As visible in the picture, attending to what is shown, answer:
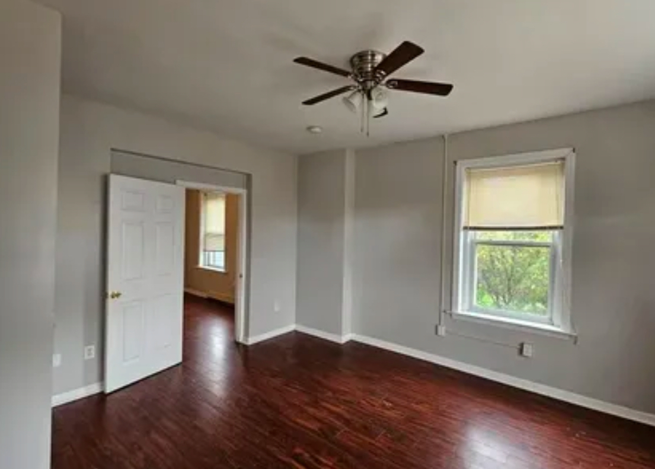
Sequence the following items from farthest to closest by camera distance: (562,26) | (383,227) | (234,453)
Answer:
(383,227) → (234,453) → (562,26)

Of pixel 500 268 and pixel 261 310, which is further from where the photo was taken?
pixel 261 310

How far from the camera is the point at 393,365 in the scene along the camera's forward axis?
3771mm

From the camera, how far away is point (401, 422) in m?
2.67

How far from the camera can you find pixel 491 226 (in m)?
3.44

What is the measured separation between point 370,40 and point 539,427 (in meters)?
2.92

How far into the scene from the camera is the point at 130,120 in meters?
3.28

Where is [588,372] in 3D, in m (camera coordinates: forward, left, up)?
(2.87, -2.19, -1.16)

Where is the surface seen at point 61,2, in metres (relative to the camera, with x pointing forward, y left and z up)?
(1.74, 1.25, 1.09)

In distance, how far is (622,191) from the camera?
2.72m

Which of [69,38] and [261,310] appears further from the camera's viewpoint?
[261,310]

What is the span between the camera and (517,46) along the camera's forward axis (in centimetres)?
195

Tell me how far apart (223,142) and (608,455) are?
430cm

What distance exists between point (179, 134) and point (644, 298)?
4.32m

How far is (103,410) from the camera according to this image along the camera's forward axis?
9.26ft

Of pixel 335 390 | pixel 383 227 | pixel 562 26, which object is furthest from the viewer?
pixel 383 227

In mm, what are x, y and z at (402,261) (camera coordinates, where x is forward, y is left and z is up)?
(4090, -882, -312)

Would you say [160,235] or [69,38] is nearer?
[69,38]

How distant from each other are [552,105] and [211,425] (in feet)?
11.9

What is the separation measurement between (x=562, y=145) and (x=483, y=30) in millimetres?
1743

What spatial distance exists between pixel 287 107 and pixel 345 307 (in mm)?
2535

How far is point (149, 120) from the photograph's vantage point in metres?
3.41

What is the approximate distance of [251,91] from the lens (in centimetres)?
273
